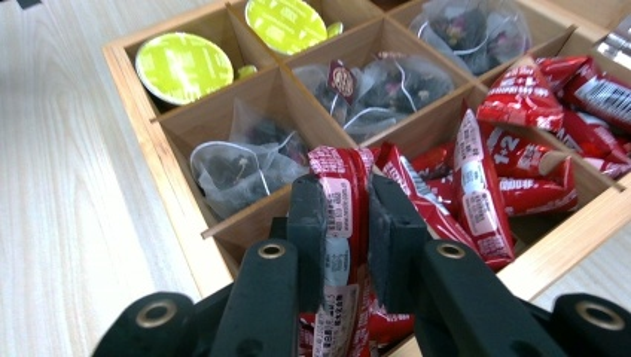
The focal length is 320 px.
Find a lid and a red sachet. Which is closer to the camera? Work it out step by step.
Lid: at (182, 63), depth ≈ 18.8 cm
Red sachet: at (482, 217), depth ≈ 11.9 cm
Comparison: 11.9 < 18.8
Answer: red sachet
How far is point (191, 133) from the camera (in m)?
0.169
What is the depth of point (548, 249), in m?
0.110
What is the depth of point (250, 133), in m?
0.179
